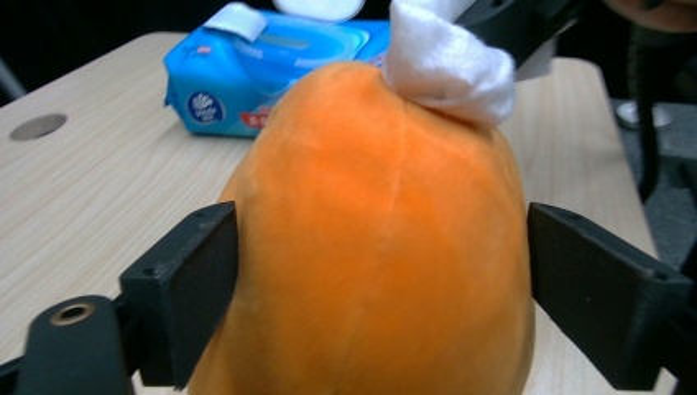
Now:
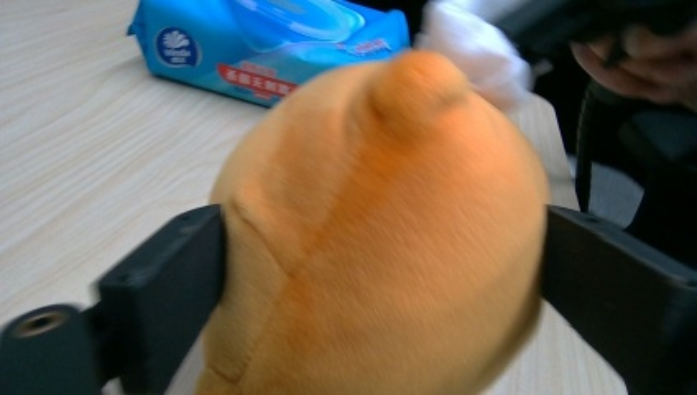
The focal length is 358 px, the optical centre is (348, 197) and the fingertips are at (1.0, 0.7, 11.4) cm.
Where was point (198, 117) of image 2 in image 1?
[233, 163]
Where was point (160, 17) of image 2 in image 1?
[186, 85]
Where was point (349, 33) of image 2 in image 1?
[353, 54]
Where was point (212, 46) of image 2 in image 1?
[232, 100]
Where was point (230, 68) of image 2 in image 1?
[251, 114]
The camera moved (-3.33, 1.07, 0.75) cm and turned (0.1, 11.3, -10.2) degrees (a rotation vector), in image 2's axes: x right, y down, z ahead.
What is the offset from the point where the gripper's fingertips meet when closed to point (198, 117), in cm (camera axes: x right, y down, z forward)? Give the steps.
Match in image 1: (233, 163)
Lens distortion: small
With the camera's turn undone = (233, 163) rotated by (-0.1, -11.3, 10.2) degrees = (158, 132)
Shift in x = 158 - 198 = -40 px
Pixels from centre = 158 - 348 = -190 px
Depth = (focal length * move right - pixels from centre * move ahead) / shift = (358 * (-3.33) - (-190) * 0.75) / (-40) = (-1192.14 - (-142.5)) / (-40) = -1049.64 / (-40) = 26.2 cm
Right of the camera = (x - centre x) * depth / focal length = (198 - 348) * 26.2 / 358 = -11.0 cm
Down from the camera = (y - centre y) * depth / focal length = (117 - 197) * 26.2 / 358 = -5.9 cm
Offset = (right, down, depth) - fingertips = (-11.0, -5.9, 26.2) - (1.0, 0.7, 11.4) = (-12.0, -6.6, 14.8) cm
Between the fingers? no
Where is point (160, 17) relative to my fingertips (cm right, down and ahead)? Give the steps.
Match in image 1: (186, 85)
Lens distortion: small
With the camera's turn undone = (186, 85) rotated by (-0.1, -11.3, 10.2) degrees = (118, 36)
Shift in x = 118 - 160 = -42 px
Pixels from centre = 118 - 348 = -230 px
Depth = (focal length * move right - pixels from centre * move ahead) / shift = (358 * (-3.33) - (-230) * 0.75) / (-42) = (-1192.14 - (-172.5)) / (-42) = -1019.64 / (-42) = 24.3 cm
Right of the camera: about -12.9 cm
Down from the camera: about -12.4 cm
Offset = (right, down, depth) - fingertips = (-12.9, -12.4, 24.3) - (1.0, 0.7, 11.4) = (-13.9, -13.1, 12.9) cm
Between the fingers? no
